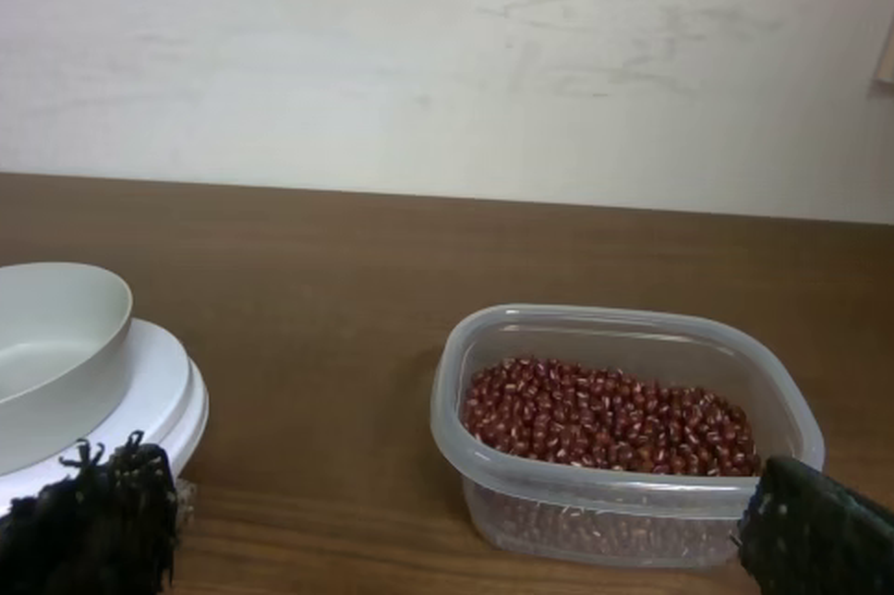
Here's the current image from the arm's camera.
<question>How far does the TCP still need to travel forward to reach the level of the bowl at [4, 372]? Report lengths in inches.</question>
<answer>7.1</answer>
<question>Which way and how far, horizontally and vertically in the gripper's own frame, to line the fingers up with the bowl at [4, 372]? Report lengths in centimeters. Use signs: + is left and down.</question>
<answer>(24.1, 10.8)</answer>
